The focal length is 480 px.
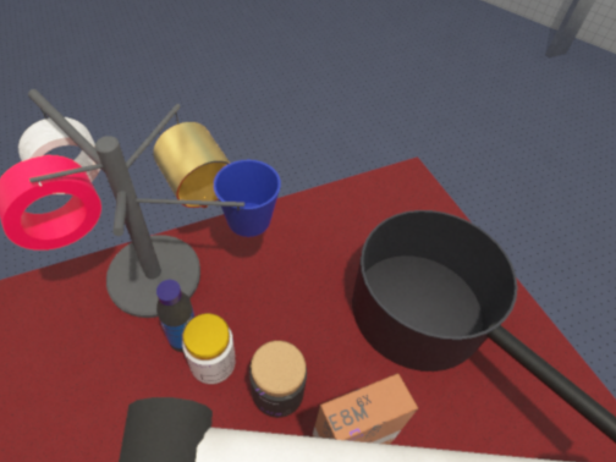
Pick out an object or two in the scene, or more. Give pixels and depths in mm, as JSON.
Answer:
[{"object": "bottle", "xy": [174, 312], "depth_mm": 598}, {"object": "mug", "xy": [186, 157], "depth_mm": 635}, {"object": "box", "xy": [367, 413], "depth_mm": 479}]

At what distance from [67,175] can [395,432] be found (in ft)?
1.547

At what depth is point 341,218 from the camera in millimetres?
851

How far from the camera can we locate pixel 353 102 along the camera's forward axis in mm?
2322

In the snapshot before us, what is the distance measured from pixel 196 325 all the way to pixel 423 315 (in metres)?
0.341

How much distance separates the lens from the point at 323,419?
490 mm

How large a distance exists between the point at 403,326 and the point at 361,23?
249.8 cm

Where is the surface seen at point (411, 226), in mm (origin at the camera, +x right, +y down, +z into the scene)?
(153, -8, 745)

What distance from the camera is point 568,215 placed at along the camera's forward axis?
1.969 meters

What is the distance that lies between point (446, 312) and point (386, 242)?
0.442 ft

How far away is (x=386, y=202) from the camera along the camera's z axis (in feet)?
2.883

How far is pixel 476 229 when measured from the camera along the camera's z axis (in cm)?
71.0

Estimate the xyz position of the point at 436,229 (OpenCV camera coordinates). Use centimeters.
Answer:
(19.1, -0.4, 74.7)

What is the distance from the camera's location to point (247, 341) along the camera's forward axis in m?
0.702

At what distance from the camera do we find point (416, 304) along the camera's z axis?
75.4 cm
